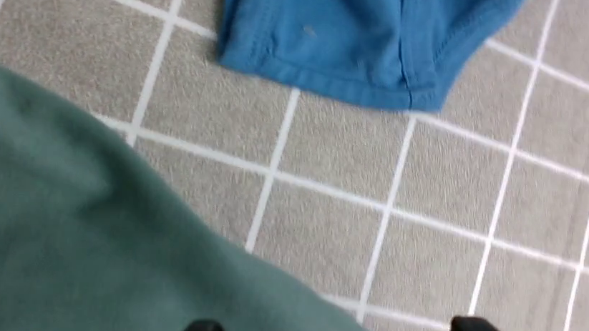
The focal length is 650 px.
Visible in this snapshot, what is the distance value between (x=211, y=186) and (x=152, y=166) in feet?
0.07

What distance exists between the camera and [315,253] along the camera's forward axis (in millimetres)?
230

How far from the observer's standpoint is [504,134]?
26.2 centimetres

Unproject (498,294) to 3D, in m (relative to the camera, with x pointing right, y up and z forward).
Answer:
(0.082, -0.052, 0.258)

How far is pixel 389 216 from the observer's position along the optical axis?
24.1cm

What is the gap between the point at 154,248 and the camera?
8.14 inches

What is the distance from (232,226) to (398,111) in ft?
0.25

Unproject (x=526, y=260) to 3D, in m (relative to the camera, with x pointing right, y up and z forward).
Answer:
(0.096, -0.039, 0.263)

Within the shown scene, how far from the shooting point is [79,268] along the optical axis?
0.20 meters

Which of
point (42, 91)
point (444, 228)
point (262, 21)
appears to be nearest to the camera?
point (42, 91)

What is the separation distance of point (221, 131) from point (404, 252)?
83mm

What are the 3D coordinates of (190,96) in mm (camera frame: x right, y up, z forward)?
(-34, 23, 215)

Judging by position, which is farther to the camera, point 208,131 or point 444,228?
point 444,228

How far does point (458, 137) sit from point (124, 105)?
127 mm

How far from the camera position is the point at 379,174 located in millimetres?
240

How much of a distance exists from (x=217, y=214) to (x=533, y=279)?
0.14 m

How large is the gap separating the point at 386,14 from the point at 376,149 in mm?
49

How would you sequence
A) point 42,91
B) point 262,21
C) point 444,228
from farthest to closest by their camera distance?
point 444,228, point 262,21, point 42,91

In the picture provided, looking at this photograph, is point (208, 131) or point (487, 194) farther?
point (487, 194)

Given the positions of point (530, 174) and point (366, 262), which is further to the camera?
point (530, 174)

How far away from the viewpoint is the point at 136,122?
0.21 m

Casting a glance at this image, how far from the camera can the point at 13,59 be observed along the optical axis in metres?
0.20

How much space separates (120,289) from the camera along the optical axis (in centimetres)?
20.2
